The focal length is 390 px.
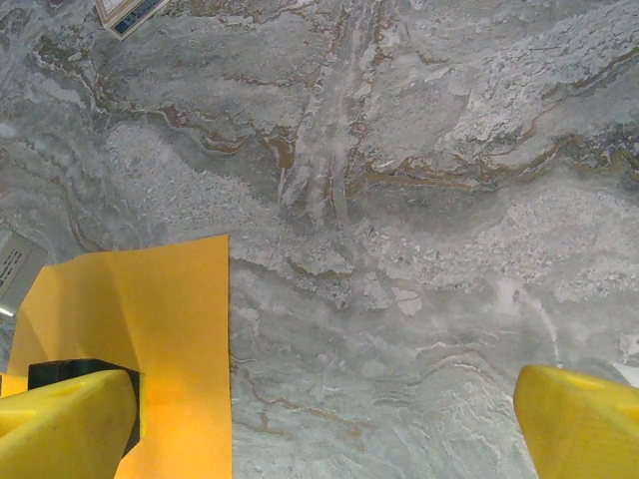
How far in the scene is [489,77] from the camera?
0.676 feet

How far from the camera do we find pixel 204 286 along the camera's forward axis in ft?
0.802

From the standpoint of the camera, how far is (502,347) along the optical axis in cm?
17.9

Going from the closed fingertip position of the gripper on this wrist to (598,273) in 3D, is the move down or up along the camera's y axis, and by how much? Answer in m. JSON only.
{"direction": "up", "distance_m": 0.020}

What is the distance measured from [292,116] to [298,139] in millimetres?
17

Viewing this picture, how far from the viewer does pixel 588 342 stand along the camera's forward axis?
168mm

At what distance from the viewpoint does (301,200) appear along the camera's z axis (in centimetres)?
23.2

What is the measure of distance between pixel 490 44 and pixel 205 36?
200 mm

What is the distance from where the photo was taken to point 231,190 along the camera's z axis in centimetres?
25.2

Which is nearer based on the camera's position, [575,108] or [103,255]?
[575,108]

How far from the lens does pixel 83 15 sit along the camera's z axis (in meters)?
0.349

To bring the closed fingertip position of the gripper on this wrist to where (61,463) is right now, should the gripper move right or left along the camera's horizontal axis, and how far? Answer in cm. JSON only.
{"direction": "left", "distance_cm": 4.8}

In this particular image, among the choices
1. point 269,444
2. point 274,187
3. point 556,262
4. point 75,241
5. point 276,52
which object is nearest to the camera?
point 556,262

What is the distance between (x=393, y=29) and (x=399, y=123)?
62 millimetres

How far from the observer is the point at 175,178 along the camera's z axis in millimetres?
271

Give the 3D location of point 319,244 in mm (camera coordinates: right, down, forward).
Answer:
(-1, 3, 222)

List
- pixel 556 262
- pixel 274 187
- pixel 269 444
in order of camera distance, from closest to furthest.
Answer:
pixel 556 262 < pixel 269 444 < pixel 274 187

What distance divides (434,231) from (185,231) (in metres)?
0.160

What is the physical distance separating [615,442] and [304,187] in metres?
0.191

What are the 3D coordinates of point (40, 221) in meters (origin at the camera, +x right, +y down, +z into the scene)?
(-0.228, -0.015, 0.314)

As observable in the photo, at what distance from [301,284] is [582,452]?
162 millimetres

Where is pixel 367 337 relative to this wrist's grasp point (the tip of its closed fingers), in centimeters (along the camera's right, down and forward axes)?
(2.3, 1.5, 10.9)

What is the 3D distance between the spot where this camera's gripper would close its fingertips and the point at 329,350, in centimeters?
11.7

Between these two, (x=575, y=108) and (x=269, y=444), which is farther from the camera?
(x=269, y=444)

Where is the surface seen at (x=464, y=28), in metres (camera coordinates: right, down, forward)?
(0.081, -0.119, 0.217)

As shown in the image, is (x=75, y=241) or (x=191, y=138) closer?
(x=191, y=138)

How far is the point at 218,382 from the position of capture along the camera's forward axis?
228 millimetres
